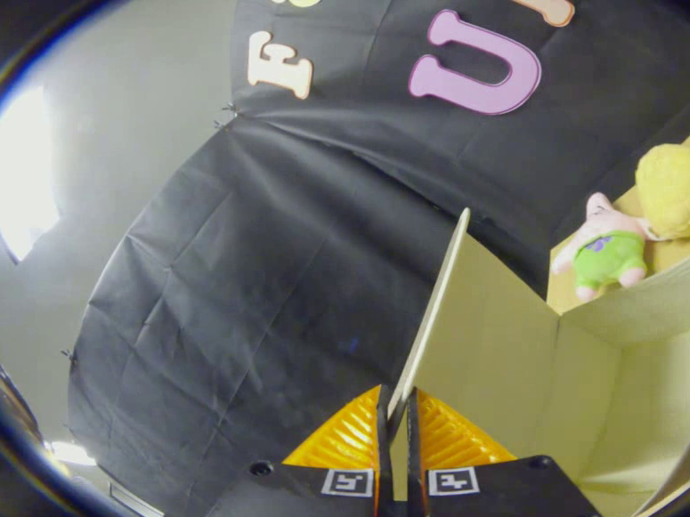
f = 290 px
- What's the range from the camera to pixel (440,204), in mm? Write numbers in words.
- eight hundred eighty-five millimetres
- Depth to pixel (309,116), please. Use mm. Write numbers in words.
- nine hundred sixty-eight millimetres
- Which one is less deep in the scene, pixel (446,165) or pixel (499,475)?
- pixel (499,475)
